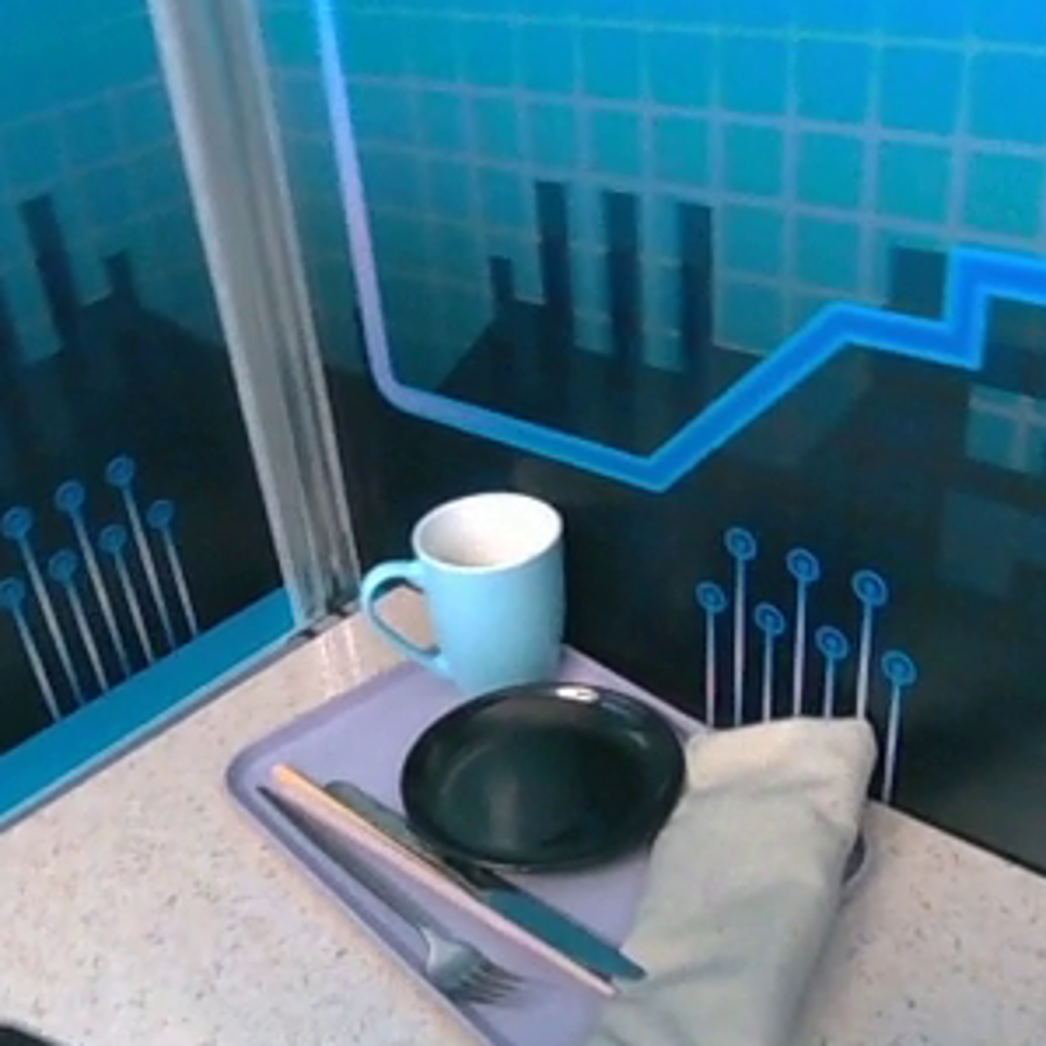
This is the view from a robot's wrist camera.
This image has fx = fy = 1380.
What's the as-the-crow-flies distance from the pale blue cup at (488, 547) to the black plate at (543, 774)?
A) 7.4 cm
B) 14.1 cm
B)

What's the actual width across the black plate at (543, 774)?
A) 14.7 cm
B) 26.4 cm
A)

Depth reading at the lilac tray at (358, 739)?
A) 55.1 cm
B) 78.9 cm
B)

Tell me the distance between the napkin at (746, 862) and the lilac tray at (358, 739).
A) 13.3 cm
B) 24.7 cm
B)

